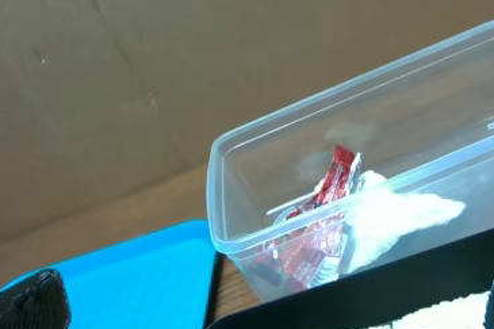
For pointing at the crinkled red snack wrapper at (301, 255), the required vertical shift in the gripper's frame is down.
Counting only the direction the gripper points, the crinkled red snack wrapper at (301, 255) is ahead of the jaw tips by 155 millimeters.
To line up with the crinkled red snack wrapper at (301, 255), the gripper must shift right.
